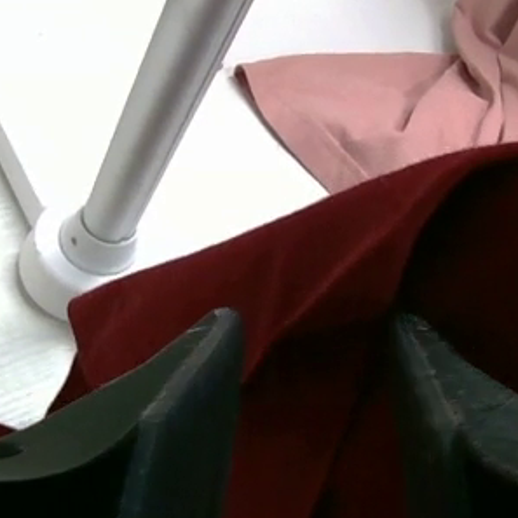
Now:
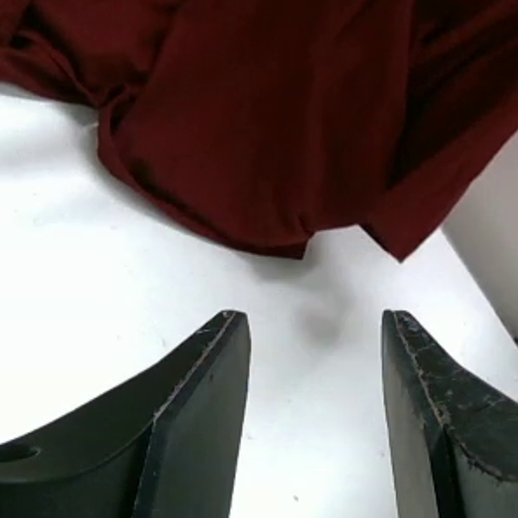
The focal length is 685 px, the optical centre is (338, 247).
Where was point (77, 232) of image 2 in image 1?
hidden
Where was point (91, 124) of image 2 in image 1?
hidden
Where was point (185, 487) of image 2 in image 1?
on the gripper
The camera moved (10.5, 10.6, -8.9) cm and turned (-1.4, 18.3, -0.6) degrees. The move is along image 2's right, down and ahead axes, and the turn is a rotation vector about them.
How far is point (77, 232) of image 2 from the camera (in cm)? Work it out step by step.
In image 1: hidden, so can't triangulate
Depth by eye ~ 46.1 cm
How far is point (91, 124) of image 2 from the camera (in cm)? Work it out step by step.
In image 1: hidden, so can't triangulate
Depth by eye ~ 51.9 cm
